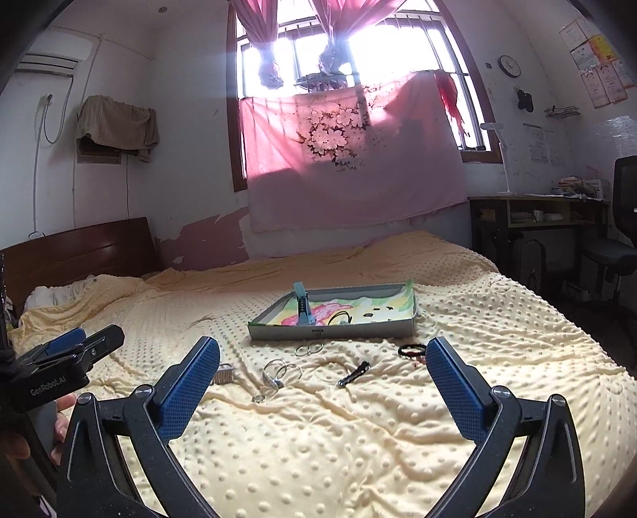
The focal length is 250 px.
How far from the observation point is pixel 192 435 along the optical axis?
0.744ft

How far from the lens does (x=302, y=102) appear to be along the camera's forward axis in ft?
4.278

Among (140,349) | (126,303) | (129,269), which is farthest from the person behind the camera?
(129,269)

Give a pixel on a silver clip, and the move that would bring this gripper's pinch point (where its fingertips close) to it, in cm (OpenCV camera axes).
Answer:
[224,373], offset (-16.4, 14.2, 23.8)

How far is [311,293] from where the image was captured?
715 mm

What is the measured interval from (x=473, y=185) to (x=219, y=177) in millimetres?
1642

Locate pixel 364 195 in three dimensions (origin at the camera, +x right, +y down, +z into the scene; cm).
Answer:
(25.2, -42.3, 134.5)

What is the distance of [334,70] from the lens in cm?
121.1

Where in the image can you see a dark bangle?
[341,318]

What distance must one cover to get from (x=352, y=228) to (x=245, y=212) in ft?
2.272

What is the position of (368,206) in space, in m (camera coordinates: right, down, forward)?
(0.276, -0.359, 1.353)

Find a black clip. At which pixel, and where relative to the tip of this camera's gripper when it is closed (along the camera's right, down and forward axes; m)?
[353, 375], offset (0.048, 0.120, 0.207)

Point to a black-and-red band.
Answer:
[411,351]

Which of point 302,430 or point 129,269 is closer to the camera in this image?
point 302,430

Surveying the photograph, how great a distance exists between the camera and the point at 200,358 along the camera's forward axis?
90mm

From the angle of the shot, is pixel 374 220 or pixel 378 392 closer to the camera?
pixel 378 392

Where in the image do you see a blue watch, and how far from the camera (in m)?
(303, 309), 0.529 m

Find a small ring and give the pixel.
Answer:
(258, 397)

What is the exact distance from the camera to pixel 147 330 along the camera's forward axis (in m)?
0.588

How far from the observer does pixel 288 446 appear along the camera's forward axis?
0.676ft

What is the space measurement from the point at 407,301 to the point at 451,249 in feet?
1.509

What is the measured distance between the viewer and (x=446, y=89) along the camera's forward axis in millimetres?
1106

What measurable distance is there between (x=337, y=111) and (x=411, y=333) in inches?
54.58
